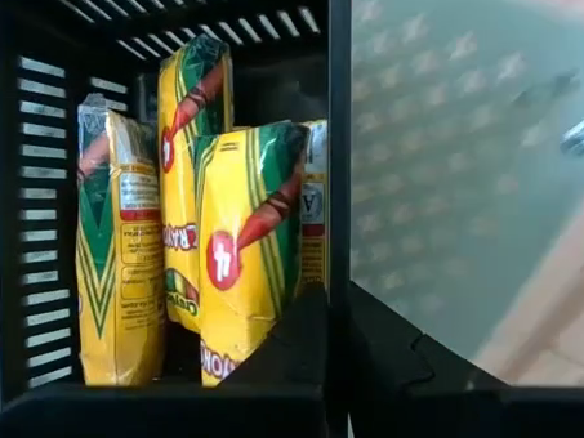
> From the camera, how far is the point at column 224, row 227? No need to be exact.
11 cm
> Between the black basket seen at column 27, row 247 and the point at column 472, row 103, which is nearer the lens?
the black basket seen at column 27, row 247
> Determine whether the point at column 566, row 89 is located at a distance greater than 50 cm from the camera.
nope
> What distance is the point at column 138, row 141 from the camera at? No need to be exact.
14 cm
